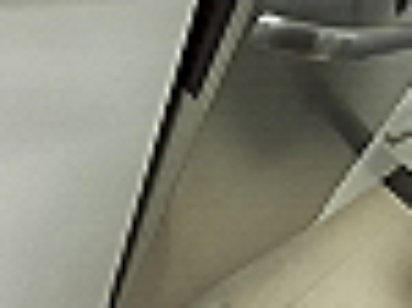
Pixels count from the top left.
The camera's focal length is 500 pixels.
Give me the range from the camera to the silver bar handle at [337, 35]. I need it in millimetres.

It's about 471 mm away.

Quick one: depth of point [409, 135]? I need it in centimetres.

Somewhere near 123 cm.

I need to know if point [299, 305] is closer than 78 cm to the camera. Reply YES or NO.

NO

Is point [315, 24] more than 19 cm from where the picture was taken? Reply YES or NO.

YES

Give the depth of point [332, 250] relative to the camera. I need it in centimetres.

132 cm, roughly.

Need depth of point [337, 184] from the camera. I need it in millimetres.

About 1132 mm.

